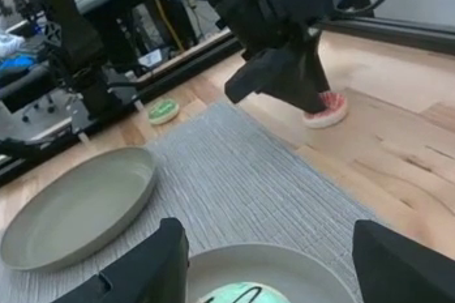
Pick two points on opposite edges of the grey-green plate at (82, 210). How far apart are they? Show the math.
Physical span ~ 18.7 cm
Opposite edges: (7, 265), (152, 159)
Apparent span = sqrt((152 - 7)**2 + (265 - 159)**2) = 180 px
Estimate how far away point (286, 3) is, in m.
0.399
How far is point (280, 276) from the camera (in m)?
0.295
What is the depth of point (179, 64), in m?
0.776
